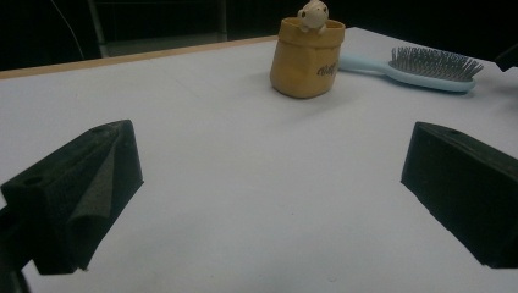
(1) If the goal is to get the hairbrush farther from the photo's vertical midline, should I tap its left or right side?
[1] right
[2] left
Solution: 2
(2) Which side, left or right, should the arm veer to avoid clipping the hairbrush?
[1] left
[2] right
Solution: 1
